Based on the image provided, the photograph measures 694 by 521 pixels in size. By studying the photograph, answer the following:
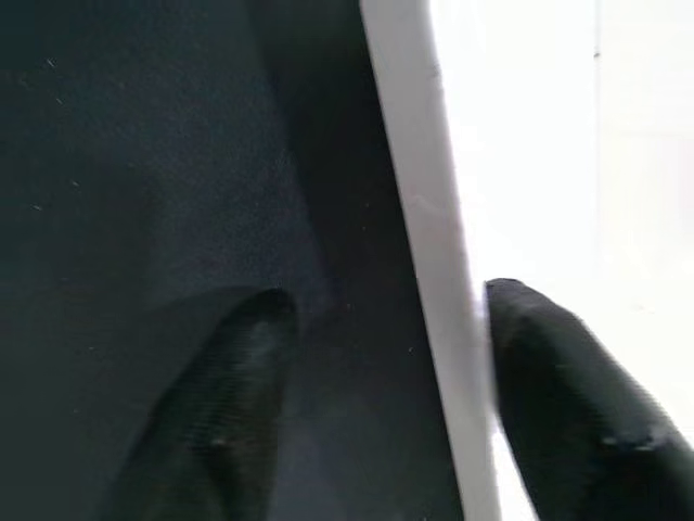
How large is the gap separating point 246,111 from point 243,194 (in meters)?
0.020

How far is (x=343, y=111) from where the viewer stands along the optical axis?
9.8cm

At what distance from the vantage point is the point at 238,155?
99mm

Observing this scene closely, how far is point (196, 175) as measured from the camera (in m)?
0.101

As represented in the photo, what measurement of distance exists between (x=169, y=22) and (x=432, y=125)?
0.209 ft

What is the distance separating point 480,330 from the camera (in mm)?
82

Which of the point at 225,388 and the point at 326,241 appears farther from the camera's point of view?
the point at 326,241

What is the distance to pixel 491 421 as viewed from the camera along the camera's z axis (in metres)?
0.092

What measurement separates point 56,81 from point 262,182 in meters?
0.046

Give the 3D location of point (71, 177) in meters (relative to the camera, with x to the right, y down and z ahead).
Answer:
(-0.061, -0.017, 0.095)

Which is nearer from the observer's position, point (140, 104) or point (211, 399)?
point (211, 399)

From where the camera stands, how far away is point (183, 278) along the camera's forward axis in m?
0.111

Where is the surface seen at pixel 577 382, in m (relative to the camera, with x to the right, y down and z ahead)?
(0.034, 0.019, 0.065)

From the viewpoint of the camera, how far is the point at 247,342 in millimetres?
71

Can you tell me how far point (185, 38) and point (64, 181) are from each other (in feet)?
0.134

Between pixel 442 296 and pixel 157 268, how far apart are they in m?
0.072

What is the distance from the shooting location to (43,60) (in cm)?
8.8

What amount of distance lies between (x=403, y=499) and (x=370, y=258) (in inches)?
3.01

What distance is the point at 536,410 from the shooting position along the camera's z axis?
70 millimetres

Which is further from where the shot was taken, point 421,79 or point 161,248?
point 161,248

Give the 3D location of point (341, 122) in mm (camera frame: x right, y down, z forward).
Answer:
(-2, -31, 99)
